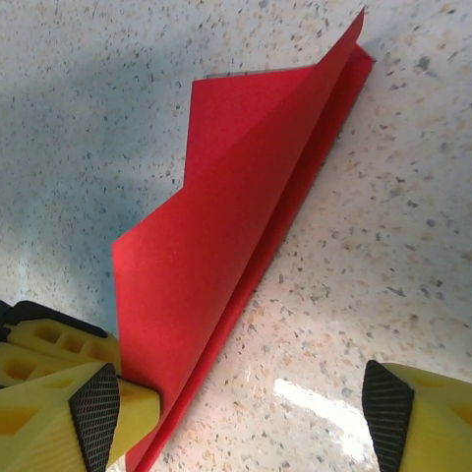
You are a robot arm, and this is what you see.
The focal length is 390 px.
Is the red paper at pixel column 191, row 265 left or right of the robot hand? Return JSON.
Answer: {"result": "left"}
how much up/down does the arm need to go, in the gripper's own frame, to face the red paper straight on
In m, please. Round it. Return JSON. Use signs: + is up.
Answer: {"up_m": 0.01}
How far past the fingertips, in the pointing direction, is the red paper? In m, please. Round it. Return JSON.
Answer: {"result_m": 0.04}
